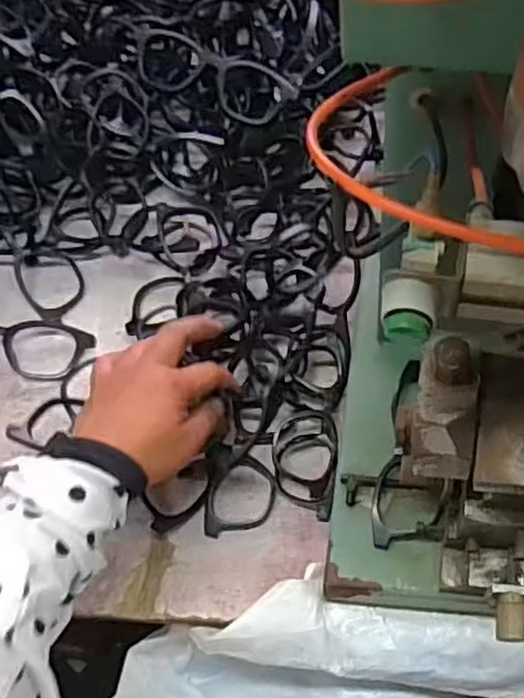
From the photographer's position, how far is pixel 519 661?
430 millimetres

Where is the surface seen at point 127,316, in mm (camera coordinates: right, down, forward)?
(-107, -21, 615)

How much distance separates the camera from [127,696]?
536mm

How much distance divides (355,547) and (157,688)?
0.739ft

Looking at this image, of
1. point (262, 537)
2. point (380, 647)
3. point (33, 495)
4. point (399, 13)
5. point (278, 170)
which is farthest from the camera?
point (278, 170)

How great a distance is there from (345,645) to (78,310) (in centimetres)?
35.1

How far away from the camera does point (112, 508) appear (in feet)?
1.357

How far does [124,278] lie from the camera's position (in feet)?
2.081

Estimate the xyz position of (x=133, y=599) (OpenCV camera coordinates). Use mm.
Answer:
(-90, 180, 486)

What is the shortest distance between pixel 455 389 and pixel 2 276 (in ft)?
1.438

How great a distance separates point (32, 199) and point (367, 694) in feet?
1.632

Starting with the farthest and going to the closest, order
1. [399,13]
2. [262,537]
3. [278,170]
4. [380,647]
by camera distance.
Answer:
[278,170]
[262,537]
[380,647]
[399,13]

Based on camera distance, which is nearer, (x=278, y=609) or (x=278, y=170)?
(x=278, y=609)

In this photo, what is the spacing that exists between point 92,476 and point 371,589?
0.187 metres

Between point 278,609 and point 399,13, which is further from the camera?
point 278,609

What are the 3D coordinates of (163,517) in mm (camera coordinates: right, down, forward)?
(-70, 125, 503)

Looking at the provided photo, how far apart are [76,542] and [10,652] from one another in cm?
6.7

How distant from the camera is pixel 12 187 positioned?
0.653 m

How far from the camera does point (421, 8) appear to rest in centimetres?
25.7

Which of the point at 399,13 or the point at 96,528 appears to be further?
the point at 96,528

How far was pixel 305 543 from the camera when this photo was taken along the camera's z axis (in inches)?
19.21

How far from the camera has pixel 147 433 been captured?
0.438 meters

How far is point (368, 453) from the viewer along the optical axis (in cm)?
47.5
